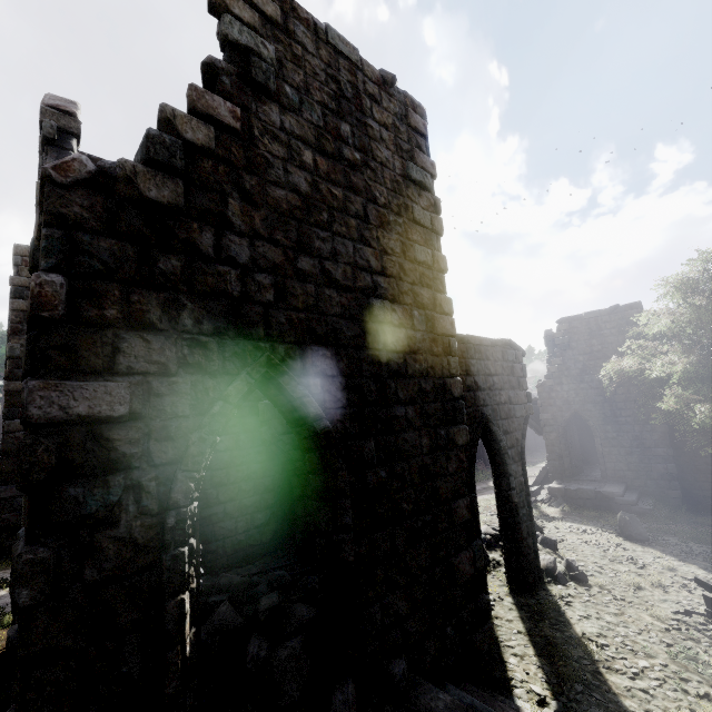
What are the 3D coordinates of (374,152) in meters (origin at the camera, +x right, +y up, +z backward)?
(0.32, 3.51, -6.15)

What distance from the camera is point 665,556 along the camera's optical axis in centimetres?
1193

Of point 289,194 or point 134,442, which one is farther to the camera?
point 289,194

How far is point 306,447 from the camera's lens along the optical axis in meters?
4.44

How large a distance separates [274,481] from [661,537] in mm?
15155

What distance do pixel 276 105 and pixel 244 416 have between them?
7.19 m

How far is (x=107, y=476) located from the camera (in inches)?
115

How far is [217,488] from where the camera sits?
28.9ft

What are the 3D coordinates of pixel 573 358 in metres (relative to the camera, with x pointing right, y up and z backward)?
(13.22, -0.17, -21.64)

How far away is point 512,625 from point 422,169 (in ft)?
32.1

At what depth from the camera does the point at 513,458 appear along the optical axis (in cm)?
1008

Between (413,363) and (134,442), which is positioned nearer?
(134,442)

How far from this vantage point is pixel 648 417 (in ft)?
62.7

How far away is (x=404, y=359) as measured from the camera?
5.77 metres

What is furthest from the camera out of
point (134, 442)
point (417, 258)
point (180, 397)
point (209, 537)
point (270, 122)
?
point (209, 537)

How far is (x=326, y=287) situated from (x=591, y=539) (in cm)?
1514

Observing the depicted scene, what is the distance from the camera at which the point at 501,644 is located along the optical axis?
707 centimetres

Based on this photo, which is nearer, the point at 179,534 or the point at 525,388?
the point at 179,534

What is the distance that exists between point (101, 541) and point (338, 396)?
277 centimetres

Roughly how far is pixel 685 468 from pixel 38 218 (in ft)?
87.8

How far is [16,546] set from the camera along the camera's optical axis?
271 cm

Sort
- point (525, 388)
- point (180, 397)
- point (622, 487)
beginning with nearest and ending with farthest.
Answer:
1. point (180, 397)
2. point (525, 388)
3. point (622, 487)

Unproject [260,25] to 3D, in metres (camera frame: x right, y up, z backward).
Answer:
(-1.30, 4.54, -4.88)
